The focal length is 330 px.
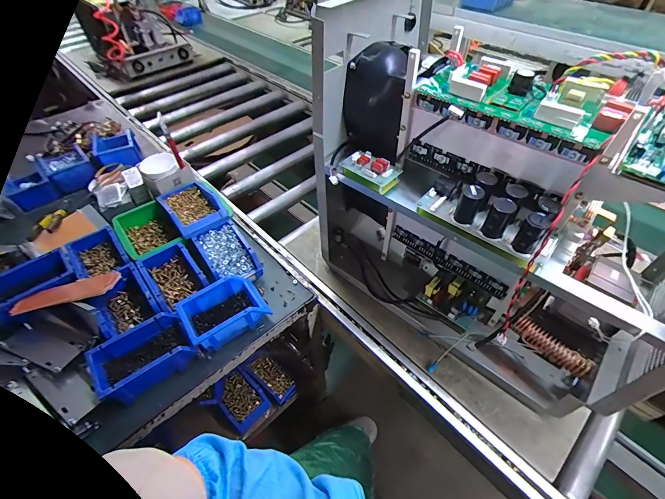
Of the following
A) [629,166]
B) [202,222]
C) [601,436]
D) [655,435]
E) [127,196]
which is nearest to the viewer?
[629,166]

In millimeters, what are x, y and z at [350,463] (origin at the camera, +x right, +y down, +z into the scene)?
(36, 419, 655)

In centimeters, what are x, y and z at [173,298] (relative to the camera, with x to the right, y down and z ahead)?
(-33.4, 10.4, 70.3)

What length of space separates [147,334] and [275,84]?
1.150 metres

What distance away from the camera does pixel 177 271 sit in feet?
2.414

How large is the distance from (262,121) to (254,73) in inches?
17.36

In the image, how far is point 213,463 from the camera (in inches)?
13.94

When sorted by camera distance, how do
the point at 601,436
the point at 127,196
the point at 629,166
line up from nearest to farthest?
the point at 629,166, the point at 601,436, the point at 127,196

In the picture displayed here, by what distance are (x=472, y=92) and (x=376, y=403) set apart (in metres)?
1.037

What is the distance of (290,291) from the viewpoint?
0.748 m

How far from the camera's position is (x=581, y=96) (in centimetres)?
42.0

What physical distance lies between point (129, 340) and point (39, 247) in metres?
0.455

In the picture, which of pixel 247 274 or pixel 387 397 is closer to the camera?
pixel 247 274

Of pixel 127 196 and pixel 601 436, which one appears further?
pixel 127 196

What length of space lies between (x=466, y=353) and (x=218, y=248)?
0.564m

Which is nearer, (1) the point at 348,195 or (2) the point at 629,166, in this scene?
(2) the point at 629,166

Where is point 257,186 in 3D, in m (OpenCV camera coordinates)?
(-0.243, -0.205, 1.085)

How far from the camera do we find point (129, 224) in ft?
2.766

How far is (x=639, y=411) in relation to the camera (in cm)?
117.7

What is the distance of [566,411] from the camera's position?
53.5cm

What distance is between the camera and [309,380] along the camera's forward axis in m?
1.009

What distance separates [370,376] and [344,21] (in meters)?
1.052

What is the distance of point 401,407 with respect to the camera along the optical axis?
1147 mm
